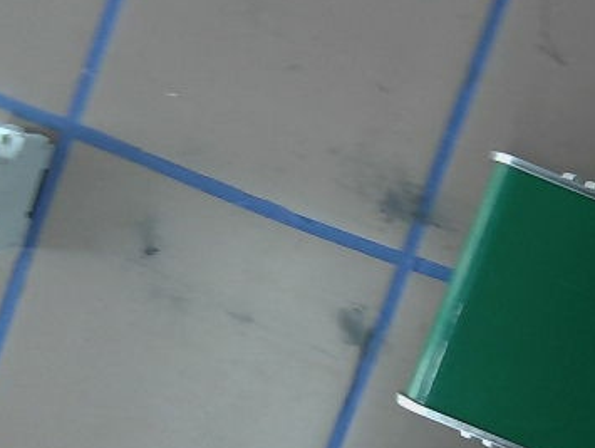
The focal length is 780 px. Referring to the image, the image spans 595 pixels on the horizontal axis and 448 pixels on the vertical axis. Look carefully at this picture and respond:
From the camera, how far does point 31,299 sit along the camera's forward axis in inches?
21.89

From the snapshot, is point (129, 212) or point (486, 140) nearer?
point (486, 140)

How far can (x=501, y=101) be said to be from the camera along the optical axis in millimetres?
510

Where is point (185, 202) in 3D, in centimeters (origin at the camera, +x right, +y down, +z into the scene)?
(-7.5, -1.4, 54.1)

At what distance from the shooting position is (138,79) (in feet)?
1.789

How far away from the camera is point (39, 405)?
55.5cm

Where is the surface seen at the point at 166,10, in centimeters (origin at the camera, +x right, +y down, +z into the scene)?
(-8.6, -14.2, 54.3)

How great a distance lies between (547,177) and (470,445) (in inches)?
7.69

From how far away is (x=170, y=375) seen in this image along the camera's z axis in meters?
0.542

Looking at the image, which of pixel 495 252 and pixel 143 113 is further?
pixel 143 113

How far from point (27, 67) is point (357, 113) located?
0.225 m

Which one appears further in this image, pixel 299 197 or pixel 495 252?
pixel 299 197

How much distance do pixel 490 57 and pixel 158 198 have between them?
0.243 meters

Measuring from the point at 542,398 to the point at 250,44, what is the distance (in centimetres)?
29.8

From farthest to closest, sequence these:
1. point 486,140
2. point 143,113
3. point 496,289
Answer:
1. point 143,113
2. point 486,140
3. point 496,289

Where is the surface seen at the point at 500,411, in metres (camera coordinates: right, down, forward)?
(0.119, 0.110, 0.441)

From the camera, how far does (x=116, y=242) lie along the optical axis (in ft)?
1.796

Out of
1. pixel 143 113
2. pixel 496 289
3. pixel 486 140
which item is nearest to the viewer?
pixel 496 289

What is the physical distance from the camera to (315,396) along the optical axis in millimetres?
528

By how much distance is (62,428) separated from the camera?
55.3 cm

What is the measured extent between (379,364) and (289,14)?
24.3 centimetres

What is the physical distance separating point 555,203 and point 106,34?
1.045 feet

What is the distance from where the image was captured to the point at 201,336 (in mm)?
539
